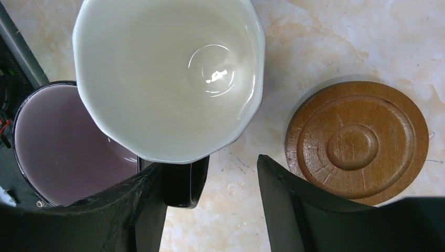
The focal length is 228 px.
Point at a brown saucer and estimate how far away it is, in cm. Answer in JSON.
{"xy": [357, 142], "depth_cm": 18.8}
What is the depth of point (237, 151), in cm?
21.2
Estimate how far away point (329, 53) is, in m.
0.182
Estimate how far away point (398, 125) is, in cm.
17.8
